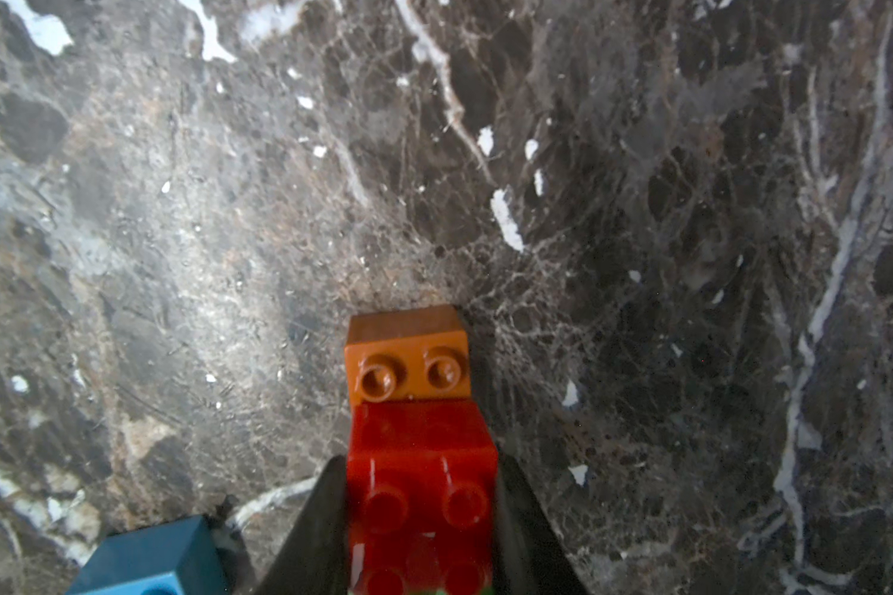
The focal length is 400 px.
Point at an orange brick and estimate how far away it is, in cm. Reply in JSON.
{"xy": [405, 350], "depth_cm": 10.1}
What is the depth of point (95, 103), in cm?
10.2
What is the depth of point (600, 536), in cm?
14.3
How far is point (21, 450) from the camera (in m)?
0.119
